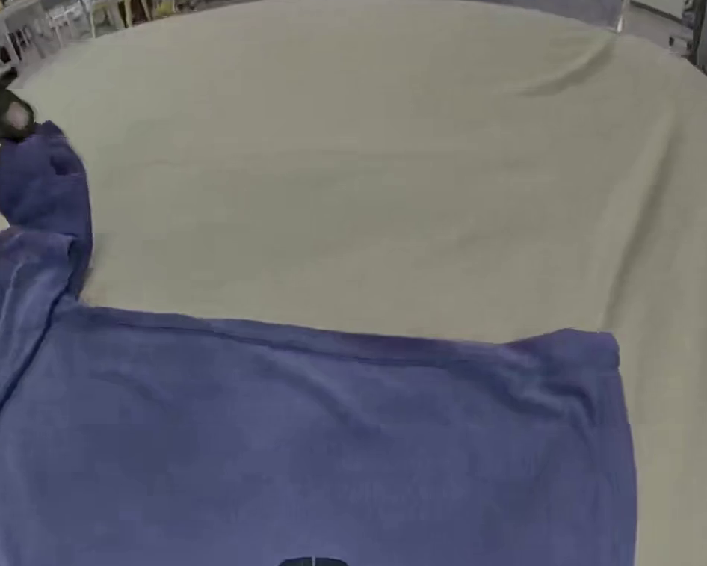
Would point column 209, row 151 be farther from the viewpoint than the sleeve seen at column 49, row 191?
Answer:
yep
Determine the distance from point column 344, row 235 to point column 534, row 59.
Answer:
approximately 53.4 centimetres
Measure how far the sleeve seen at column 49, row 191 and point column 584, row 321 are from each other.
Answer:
approximately 40.5 centimetres
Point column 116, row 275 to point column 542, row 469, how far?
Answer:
approximately 31.7 centimetres
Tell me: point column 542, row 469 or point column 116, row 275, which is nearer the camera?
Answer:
point column 542, row 469
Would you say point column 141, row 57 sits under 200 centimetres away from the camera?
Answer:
yep
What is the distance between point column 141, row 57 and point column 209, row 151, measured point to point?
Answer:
approximately 57.7 centimetres
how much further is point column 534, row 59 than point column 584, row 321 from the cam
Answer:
approximately 34.9 centimetres
